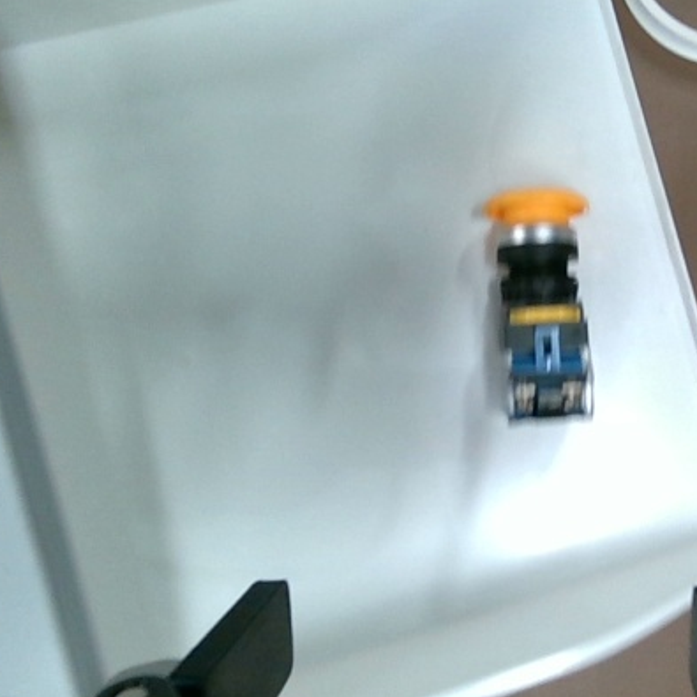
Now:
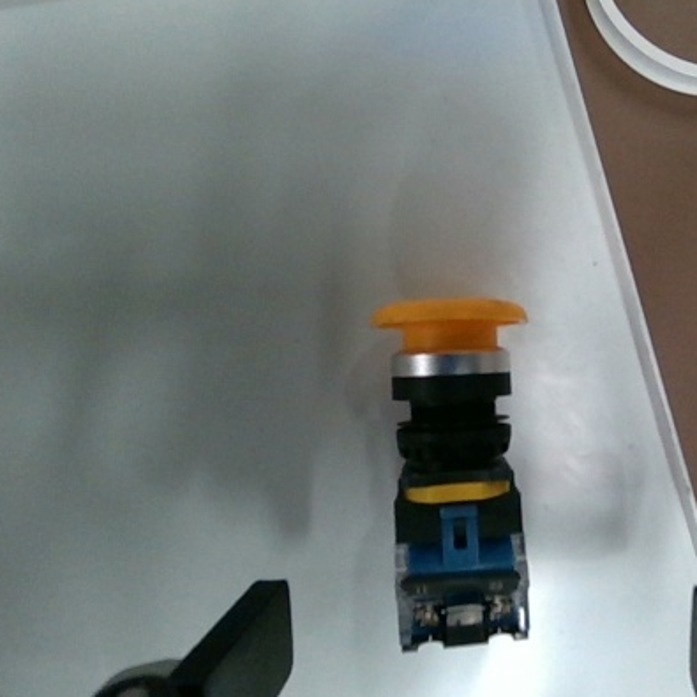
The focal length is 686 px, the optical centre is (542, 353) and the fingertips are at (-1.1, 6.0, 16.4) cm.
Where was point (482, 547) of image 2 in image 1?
[561, 354]
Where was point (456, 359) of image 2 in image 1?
[540, 233]
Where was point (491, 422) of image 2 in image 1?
[565, 276]
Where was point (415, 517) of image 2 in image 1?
[518, 332]
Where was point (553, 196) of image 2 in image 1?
[604, 128]
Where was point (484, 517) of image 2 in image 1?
[563, 335]
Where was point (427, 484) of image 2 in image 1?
[526, 309]
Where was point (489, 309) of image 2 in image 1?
[563, 200]
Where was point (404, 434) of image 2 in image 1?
[506, 286]
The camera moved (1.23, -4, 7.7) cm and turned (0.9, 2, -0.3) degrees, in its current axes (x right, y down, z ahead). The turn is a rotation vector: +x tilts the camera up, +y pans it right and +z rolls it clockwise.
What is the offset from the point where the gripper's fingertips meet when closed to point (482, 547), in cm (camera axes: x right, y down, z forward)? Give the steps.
Match in image 1: (561, 354)
Lens distortion: small
Without the rotation = (561, 354) rotated by (-0.9, -2, 0.3) degrees = (537, 365)
Shift in y = 365 − 547 = -182 px
Pixels from centre = 365 − 353 = 12 px
Depth = (focal length × move down − pixels from centre × move ahead) / shift = (686 × (-4) − 12 × 7.7) / (-182) = (-2744 − 92.4) / (-182) = -2836.4 / (-182) = 15.6 cm
Right of the camera = (x − centre x) × depth / focal length = (482 − 542) × 15.6 / 686 = -1.4 cm
Down from the camera = (y − centre y) × depth / focal length = (547 − 353) × 15.6 / 686 = 4.4 cm
From the fingertips = (right, down, depth) − fingertips = (-1.4, 4.4, 15.6) − (-1.1, 6.0, 16.4) = (-0.3, -1.6, -0.8) cm
Is that point where the fingertips would close? maybe
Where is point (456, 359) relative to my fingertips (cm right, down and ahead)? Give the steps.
Match in image 1: (540, 233)
Lens distortion: small
Without the rotation = (540, 233) rotated by (-0.9, -2, 0.3) degrees = (517, 244)
Shift in y = 244 − 359 = -115 px
Pixels from centre = 244 − 353 = -109 px
Depth = (focal length × move down − pixels from centre × move ahead) / shift = (686 × (-4) − (-109) × 7.7) / (-115) = (-2744 − (-839.3)) / (-115) = -1904.7 / (-115) = 16.6 cm
Right of the camera = (x − centre x) × depth / focal length = (456 − 542) × 16.6 / 686 = -2.1 cm
Down from the camera = (y − centre y) × depth / focal length = (359 − 353) × 16.6 / 686 = 0.1 cm
From the fingertips = (right, down, depth) − fingertips = (-2.1, 0.1, 16.6) − (-1.1, 6.0, 16.4) = (-1.0, -5.9, 0.2) cm
Is that point where the fingertips would close? no
